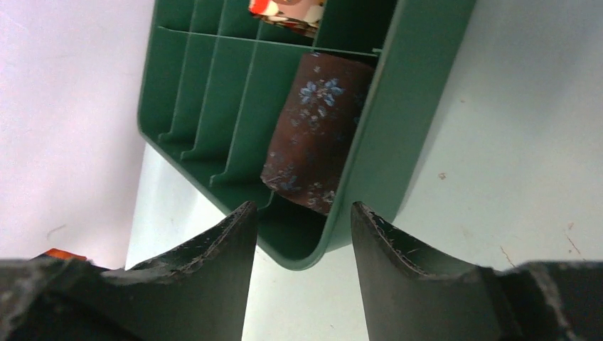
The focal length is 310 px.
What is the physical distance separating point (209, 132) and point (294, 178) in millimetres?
156

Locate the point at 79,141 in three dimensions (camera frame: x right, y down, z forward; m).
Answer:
(-0.392, -0.051, 0.528)

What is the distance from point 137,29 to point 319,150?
0.528 m

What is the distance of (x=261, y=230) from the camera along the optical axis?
186mm

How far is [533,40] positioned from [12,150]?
0.658 meters

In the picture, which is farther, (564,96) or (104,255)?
(104,255)

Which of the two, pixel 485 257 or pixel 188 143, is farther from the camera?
pixel 188 143

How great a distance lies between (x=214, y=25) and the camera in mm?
296

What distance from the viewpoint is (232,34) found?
0.259 metres

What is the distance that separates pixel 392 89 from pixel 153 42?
11.45 inches

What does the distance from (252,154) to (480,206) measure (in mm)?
163

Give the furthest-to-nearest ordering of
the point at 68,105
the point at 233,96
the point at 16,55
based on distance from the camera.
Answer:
the point at 68,105 > the point at 16,55 > the point at 233,96

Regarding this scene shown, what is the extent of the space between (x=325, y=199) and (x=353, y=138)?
0.035 metres

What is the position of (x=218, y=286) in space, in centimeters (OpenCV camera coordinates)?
(-2.4, 3.3, 8.6)

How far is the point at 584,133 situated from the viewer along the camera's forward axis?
142mm

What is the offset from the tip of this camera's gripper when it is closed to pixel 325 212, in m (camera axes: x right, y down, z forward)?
(0.011, 0.003, 0.005)

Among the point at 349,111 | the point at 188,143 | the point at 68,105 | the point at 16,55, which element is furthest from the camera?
the point at 68,105

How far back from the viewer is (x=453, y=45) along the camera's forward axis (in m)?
0.174

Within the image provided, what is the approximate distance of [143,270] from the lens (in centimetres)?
7.2

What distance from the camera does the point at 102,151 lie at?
558 mm

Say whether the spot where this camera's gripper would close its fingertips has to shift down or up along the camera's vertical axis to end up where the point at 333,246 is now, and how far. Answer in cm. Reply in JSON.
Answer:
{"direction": "down", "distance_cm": 2.0}

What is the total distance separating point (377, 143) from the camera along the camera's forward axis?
0.485ft

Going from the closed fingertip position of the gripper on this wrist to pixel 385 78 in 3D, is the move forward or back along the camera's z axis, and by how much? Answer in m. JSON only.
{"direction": "back", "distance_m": 0.019}

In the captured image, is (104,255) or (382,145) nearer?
(382,145)

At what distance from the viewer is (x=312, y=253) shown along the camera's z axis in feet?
0.501

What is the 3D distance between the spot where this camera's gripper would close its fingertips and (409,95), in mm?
78

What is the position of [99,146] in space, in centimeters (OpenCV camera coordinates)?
(-37.2, -4.4, 55.1)
